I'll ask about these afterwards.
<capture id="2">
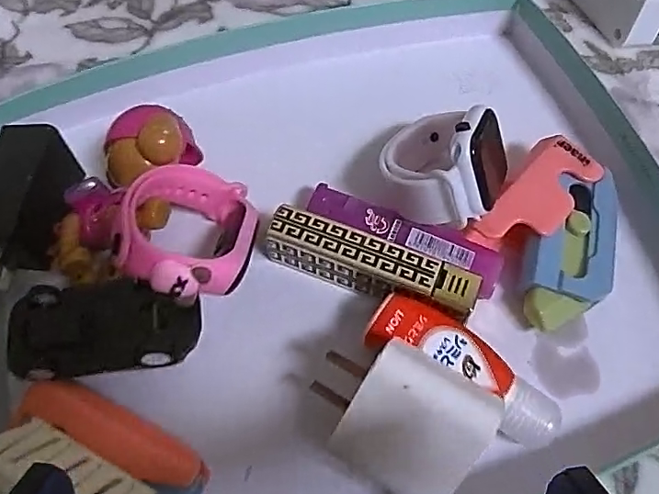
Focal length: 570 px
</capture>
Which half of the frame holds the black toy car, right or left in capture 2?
left
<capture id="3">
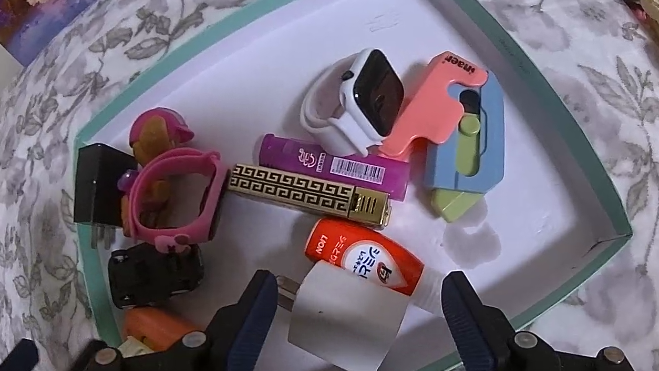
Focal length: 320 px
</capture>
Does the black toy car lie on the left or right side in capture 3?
left
